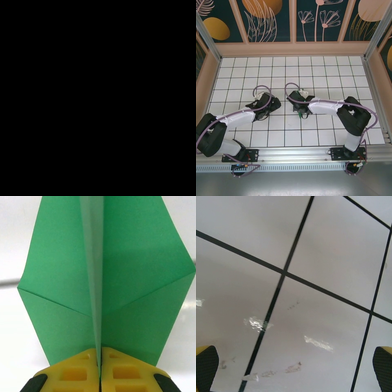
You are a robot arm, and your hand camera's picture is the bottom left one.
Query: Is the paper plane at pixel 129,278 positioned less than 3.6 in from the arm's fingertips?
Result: yes
